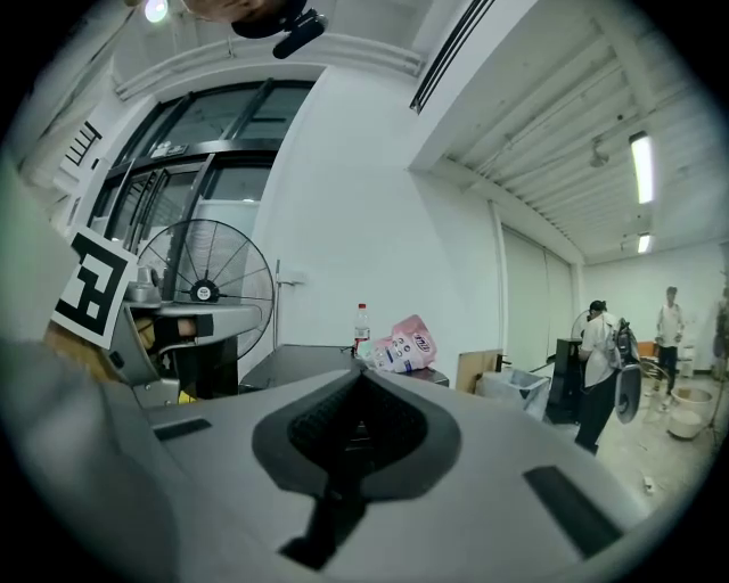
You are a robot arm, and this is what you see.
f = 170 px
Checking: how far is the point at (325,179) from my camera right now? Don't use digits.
one hundred twenty-one centimetres

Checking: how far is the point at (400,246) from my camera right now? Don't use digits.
one hundred thirty centimetres

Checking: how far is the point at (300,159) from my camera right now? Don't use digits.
one hundred eighteen centimetres

